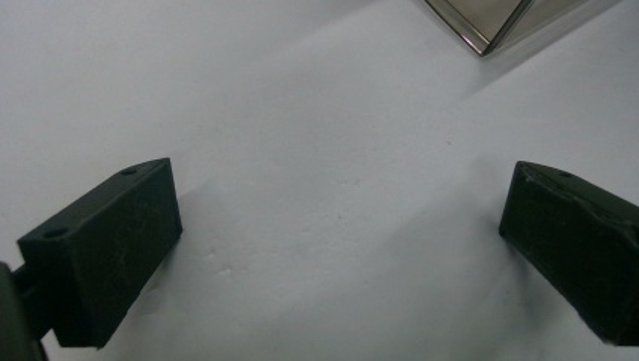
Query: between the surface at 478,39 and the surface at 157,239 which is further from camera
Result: surface at 478,39
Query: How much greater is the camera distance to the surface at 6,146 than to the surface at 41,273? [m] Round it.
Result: 0.05
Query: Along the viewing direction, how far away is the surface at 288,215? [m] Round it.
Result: 0.10
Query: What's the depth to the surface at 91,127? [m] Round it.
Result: 0.10
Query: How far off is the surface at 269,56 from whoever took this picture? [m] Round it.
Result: 0.12
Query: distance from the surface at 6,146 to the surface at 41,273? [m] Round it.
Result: 0.08
